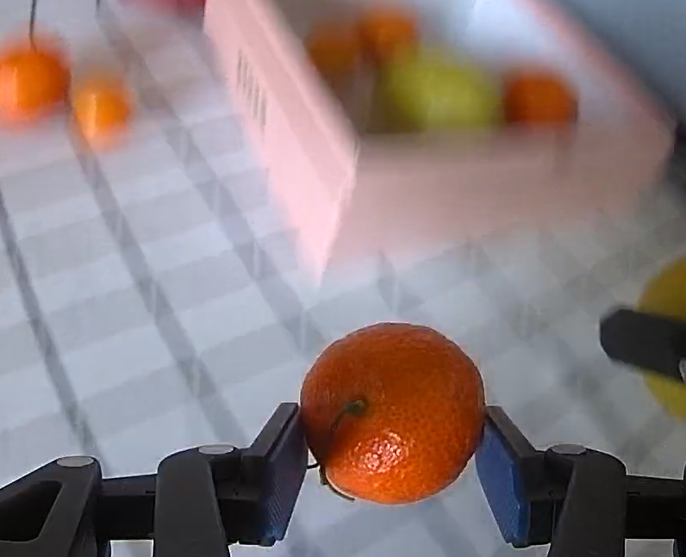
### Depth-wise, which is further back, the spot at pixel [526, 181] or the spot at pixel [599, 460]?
the spot at pixel [526, 181]

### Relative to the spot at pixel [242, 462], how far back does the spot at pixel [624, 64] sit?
roughly 29.1 cm

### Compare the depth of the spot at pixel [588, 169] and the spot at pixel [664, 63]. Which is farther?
the spot at pixel [664, 63]

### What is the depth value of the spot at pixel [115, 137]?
roughly 29.5 cm

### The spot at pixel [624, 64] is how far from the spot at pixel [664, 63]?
roughly 3.2 cm

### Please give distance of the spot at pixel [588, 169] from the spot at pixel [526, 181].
roughly 3.9 cm

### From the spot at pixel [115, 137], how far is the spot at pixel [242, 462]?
roughly 23.5 cm

